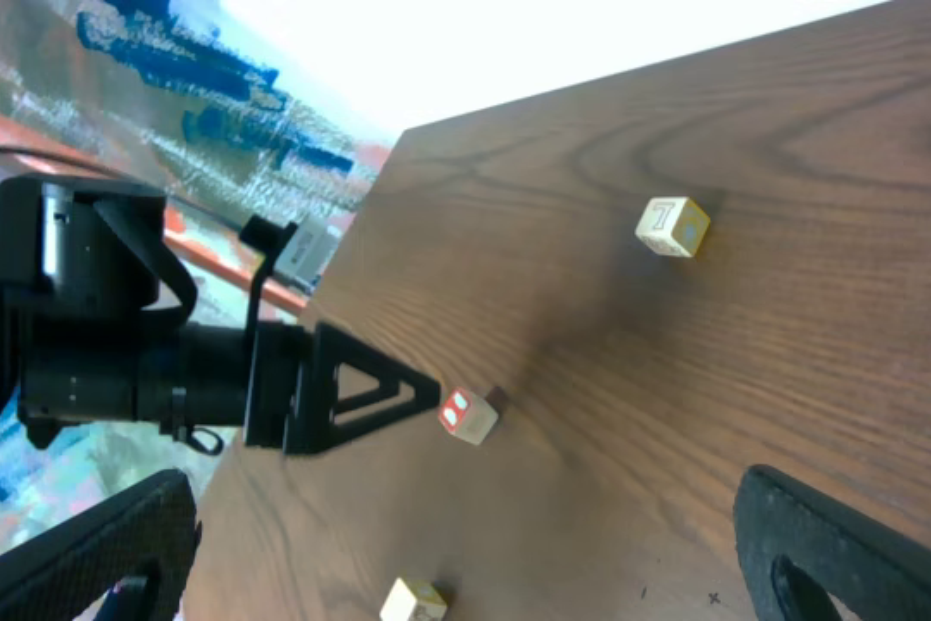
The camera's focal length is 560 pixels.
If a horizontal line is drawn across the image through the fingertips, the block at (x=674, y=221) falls above it.
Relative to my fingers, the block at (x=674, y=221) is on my right.
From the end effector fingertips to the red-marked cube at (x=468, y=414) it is 34 cm.
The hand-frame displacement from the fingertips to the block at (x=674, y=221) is 14 cm to the right, 3 cm down and 28 cm forward.
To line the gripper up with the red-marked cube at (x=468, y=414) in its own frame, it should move 1 cm to the right and 18 cm down.
